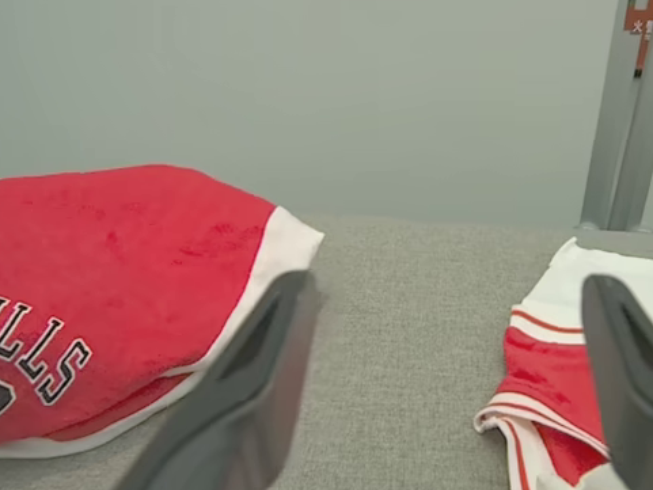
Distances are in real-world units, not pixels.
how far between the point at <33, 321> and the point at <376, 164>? 56.0 cm
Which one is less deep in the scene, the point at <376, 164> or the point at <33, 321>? the point at <33, 321>
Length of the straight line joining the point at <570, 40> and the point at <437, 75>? 14.8 cm
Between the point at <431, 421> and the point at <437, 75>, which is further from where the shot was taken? the point at <437, 75>
